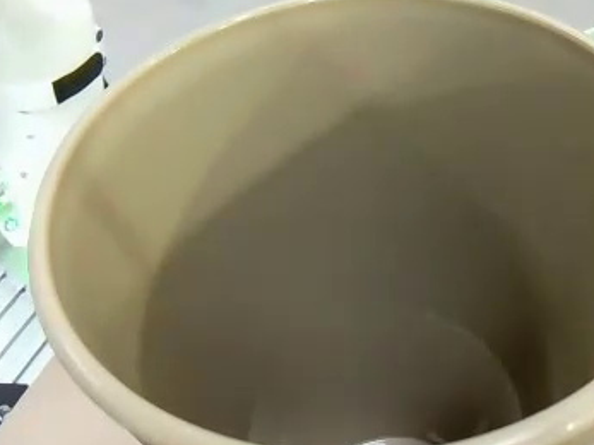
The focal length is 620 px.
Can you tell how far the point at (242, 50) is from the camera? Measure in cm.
Estimated at 11.0 centimetres.

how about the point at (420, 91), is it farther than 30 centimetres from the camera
no

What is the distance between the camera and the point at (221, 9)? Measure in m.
Roughly 2.179 metres from the viewpoint.

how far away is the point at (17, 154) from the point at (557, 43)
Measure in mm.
I'd say 533 millimetres.

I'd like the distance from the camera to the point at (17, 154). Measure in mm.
It's about 534 millimetres away.

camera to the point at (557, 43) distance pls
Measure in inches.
Around 3.8 inches.

